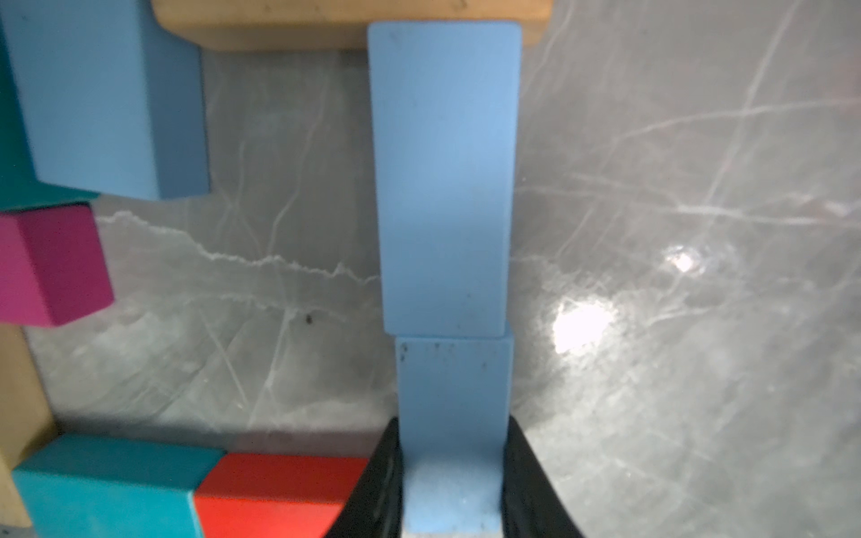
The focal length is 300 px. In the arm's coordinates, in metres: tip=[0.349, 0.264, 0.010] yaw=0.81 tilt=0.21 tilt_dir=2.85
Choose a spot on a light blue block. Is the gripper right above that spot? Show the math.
Light blue block: pixel (454, 396)
Spot straight below the gripper: (452, 439)
Offset right in the picture ≈ 0.001 m
Offset up in the picture ≈ 0.024 m
Picture right, in the arm's axes = (cos(yaw), sin(yaw)) = (cos(0.81), sin(0.81)) = (0.689, 0.724)
Picture up, in the arm's axes = (-sin(yaw), cos(yaw)) = (-0.724, 0.689)
Move = offset right · picture right + offset up · picture up = 0.001 · (0.689, 0.724) + 0.024 · (-0.724, 0.689) = (-0.017, 0.017) m
New position = tip + move = (0.349, 0.264) + (-0.017, 0.017) = (0.332, 0.281) m
Length of the move = √((-0.017)² + 0.017²) = 0.024 m
Lined up (within 0.02 m)? 0.024 ≥ 0.02, so no
